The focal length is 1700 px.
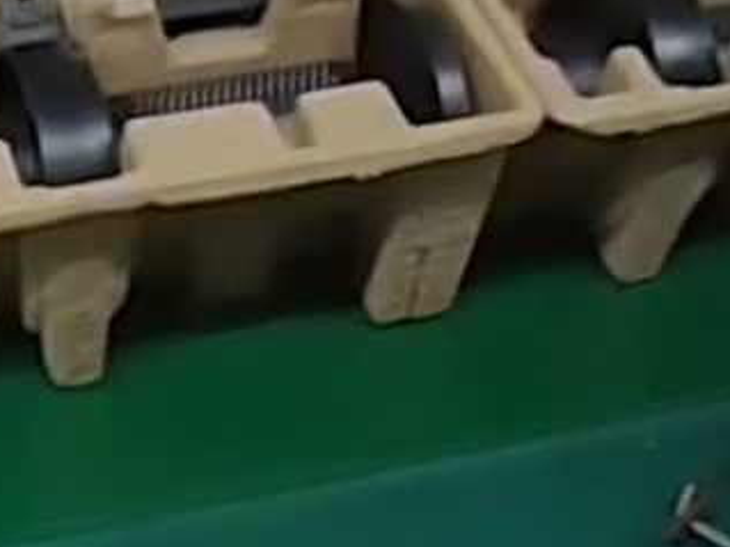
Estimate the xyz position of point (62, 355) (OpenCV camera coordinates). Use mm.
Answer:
(-107, 29, 593)

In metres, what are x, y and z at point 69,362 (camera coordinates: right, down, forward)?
(-0.105, 0.032, 0.597)

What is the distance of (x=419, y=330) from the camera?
0.66 m

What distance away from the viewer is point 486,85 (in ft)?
1.96

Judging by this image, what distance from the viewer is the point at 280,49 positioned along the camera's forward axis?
640mm

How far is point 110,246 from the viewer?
56.6cm

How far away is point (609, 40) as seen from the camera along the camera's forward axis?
63.7 centimetres

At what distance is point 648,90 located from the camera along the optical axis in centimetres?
59.6

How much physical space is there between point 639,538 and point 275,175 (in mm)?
172

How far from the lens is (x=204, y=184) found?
21.03 inches

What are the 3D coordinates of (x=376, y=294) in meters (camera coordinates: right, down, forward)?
(0.004, 0.008, 0.641)

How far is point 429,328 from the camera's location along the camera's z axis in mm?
657

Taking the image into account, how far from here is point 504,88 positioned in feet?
1.94

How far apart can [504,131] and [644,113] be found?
0.05m
